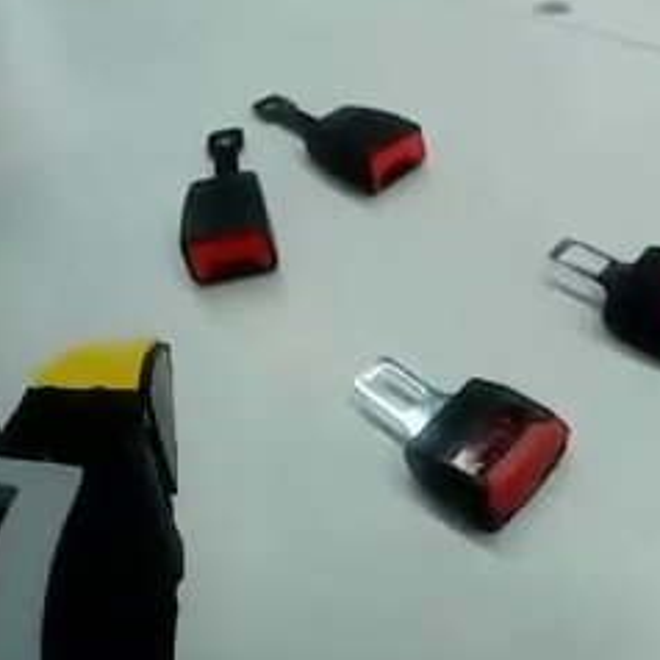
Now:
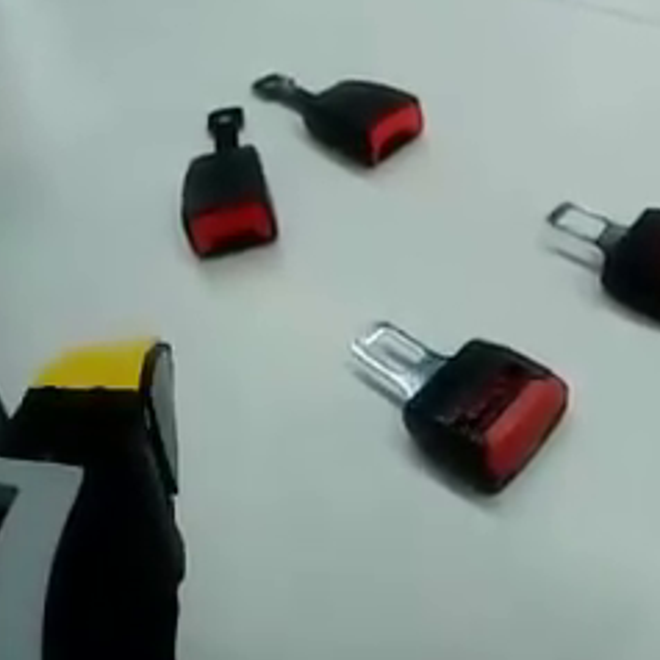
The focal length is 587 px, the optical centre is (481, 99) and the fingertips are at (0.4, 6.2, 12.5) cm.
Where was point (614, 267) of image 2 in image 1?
[616, 305]
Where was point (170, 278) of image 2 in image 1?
[169, 303]
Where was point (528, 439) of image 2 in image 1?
[528, 480]
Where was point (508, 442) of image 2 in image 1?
[509, 482]
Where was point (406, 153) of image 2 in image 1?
[408, 182]
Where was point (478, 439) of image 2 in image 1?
[479, 479]
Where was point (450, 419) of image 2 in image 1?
[452, 459]
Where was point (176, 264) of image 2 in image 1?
[174, 290]
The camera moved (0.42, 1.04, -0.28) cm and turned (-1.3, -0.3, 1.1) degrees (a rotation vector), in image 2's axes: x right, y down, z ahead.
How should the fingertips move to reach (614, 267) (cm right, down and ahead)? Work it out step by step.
Match in image 1: (616, 305)
Lens distortion: too large to triangulate
Depth by eye ≈ 26.0 cm
Right of the camera ≈ 6.2 cm
Down from the camera ≈ 7.8 cm
Offset = (right, down, depth) - fingertips = (6.2, 7.8, 26.0) - (0.4, 6.2, 12.5) = (5.8, 1.6, 13.5) cm
If I closed now, would that point be between the fingertips? no
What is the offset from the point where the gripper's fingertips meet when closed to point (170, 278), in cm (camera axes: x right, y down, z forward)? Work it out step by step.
Match in image 1: (169, 303)
Lens distortion: too large to triangulate
Depth by eye ≈ 27.3 cm
Right of the camera ≈ -16.7 cm
Down from the camera ≈ 9.6 cm
Offset = (right, down, depth) - fingertips = (-16.7, 9.6, 27.3) - (0.4, 6.2, 12.5) = (-17.1, 3.4, 14.8) cm
If I closed now, would that point be between the fingertips? no
